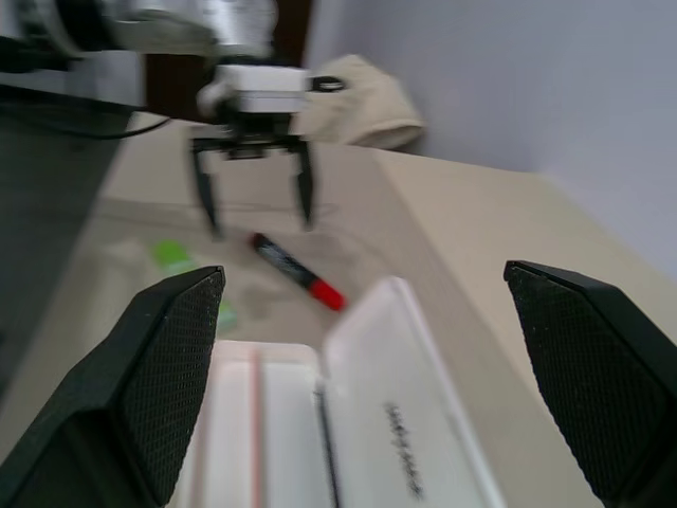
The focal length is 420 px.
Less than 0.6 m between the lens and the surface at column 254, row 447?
yes
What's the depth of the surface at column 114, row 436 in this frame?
0.056 m
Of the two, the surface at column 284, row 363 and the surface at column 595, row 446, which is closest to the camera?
the surface at column 595, row 446
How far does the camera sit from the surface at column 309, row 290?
0.405 m
